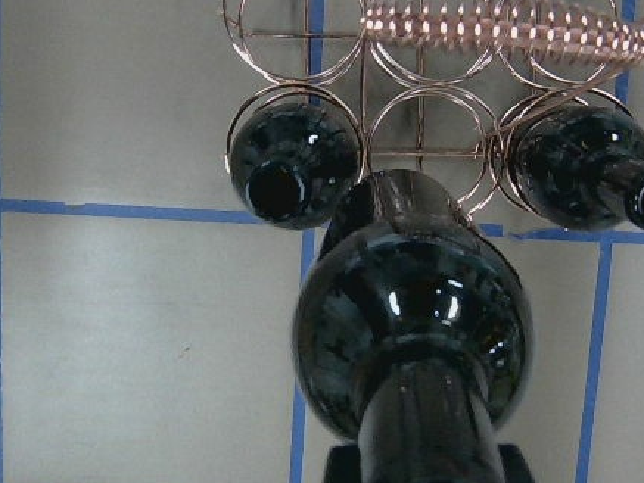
I need the actual distance from the point at 257,3 to the point at 333,469, not the on-screen one. Give it in cm. Tell me briefly.
Roughly 43.7 cm.
please estimate depth for the point at 535,192
Give it in cm. Tell me briefly.
37.9 cm.
Measure how much further back the point at 333,469 is relative to the point at 410,471. Give it in cm. Tell me briefly.
It's 2.3 cm farther away.
depth of the point at 257,3
Give it in cm. Tell me briefly.
Roughly 51.5 cm from the viewpoint.
Report the depth value at the point at 546,396. Give it in cm. Tell me briefly.
Somewhere near 54.6 cm.
Quick one: depth of the point at 319,482? Give it in cm. Tell me briefly.
Looks like 56.7 cm.
